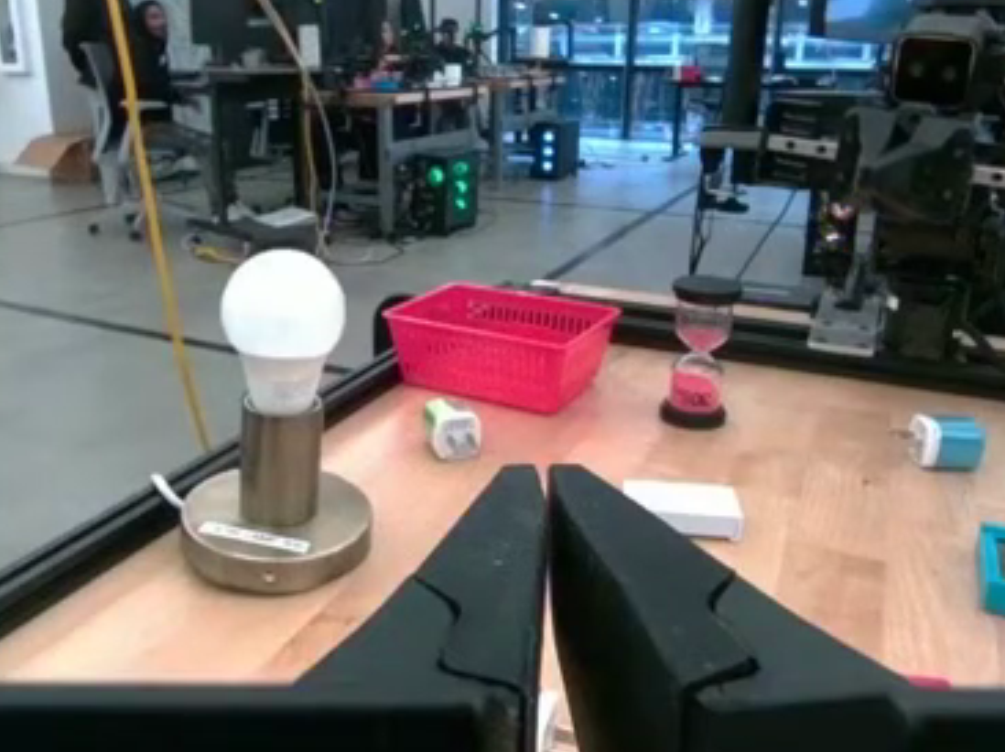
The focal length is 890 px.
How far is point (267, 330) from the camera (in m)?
0.405
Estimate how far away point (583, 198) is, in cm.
513.1
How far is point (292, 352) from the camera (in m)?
0.410
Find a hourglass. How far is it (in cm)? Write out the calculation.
Pixel: (707, 292)
Edge pixels: (691, 428), (708, 278)
Size in pixels = √((708 − 691)² + (428 − 278)²) = 151 px
Real size ≈ 10.4 cm
Depth = focal length × real size ÷ size in pixels = 890 × 10.4 ÷ 151 = 61.3 cm
